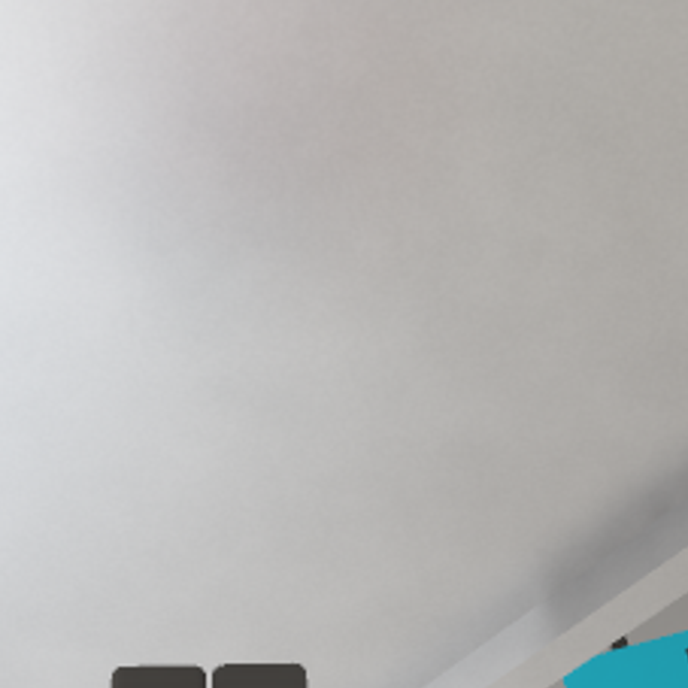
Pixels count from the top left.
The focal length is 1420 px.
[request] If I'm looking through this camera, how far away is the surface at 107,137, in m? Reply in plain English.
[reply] The camera is separated from the surface at 107,137 by 0.173 meters.
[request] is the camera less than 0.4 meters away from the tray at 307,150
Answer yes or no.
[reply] yes
